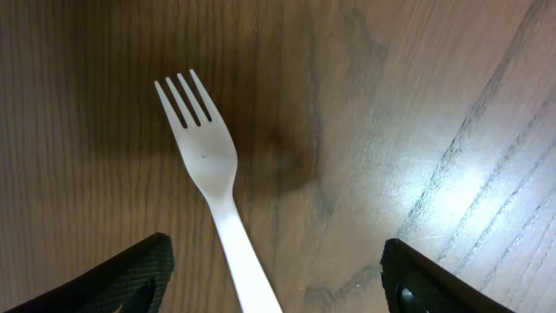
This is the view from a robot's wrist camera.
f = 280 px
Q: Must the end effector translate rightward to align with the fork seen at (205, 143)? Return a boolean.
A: false
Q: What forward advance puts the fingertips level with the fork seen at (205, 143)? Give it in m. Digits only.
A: 0.050
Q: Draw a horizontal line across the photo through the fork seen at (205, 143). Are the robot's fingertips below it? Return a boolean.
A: true
